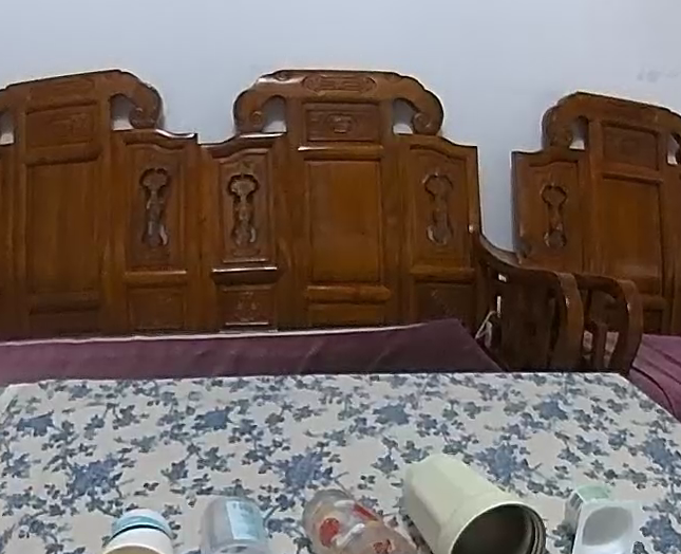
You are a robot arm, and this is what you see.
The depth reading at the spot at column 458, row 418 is 84 cm.
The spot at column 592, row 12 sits 168 cm from the camera.
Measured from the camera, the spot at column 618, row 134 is 170 cm away.
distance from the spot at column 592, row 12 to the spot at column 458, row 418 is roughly 141 cm
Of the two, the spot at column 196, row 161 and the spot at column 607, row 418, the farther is the spot at column 196, row 161.
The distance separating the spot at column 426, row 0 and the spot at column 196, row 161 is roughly 74 cm.
